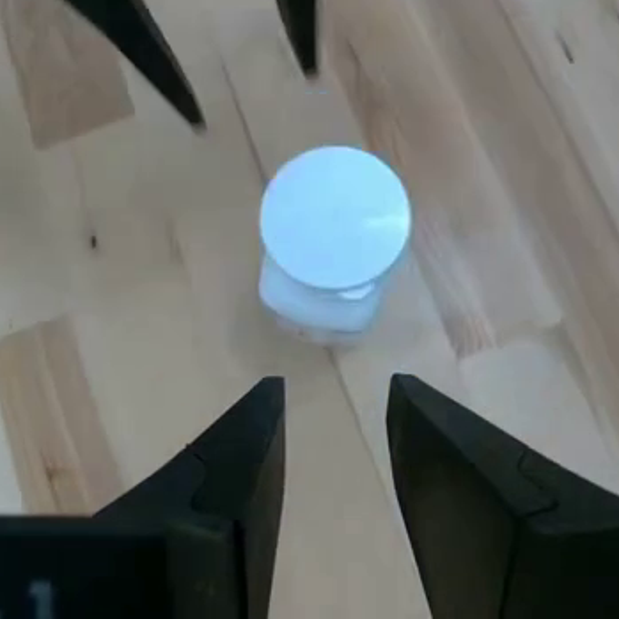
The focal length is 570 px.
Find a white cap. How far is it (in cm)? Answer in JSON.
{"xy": [334, 204], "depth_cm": 14.9}
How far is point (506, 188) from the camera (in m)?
0.23
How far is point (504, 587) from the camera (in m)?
0.06
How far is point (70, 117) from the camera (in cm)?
25.1
